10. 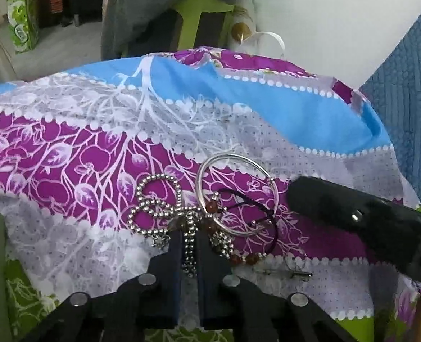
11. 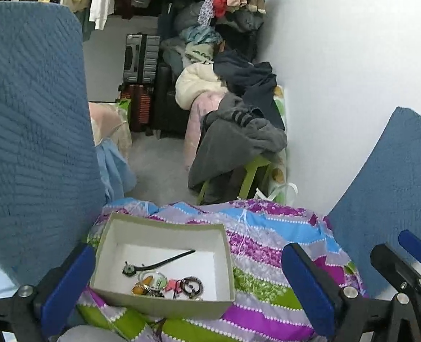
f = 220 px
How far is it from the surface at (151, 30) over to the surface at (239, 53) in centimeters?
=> My estimate is 111.7 centimetres.
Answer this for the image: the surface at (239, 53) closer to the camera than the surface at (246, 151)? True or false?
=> False.
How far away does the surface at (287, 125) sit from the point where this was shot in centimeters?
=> 115.4 centimetres.
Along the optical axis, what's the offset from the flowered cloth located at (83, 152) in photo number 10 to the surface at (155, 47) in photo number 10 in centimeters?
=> About 42.9 centimetres further away.
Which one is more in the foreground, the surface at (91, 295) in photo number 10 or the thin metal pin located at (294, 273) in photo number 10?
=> The surface at (91, 295) in photo number 10, by the look of it.
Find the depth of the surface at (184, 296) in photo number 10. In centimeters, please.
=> 10.8 centimetres from the camera.
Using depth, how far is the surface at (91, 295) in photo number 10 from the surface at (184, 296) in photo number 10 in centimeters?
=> It's about 5.1 centimetres.
